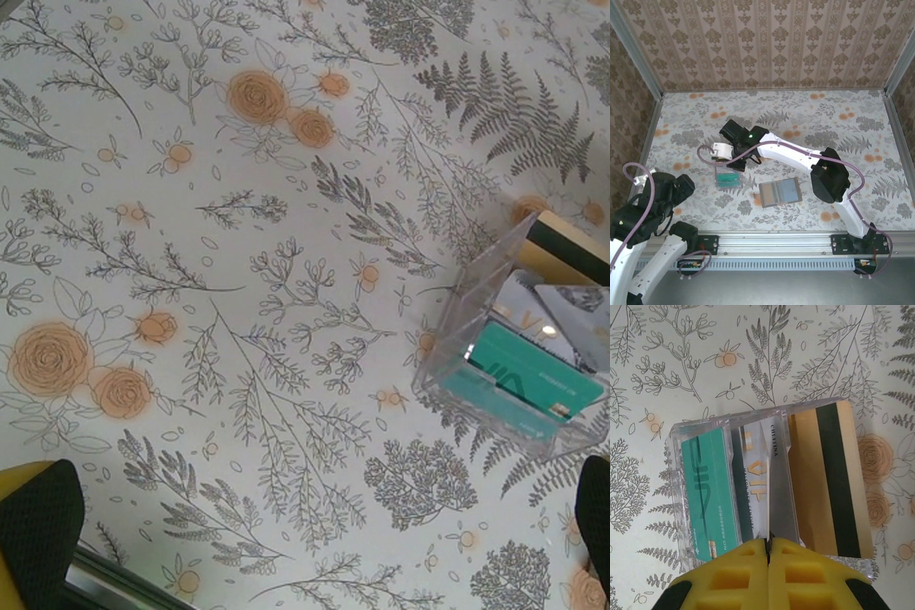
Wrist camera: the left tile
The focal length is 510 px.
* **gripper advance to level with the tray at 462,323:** 20.0 cm
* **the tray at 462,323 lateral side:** right
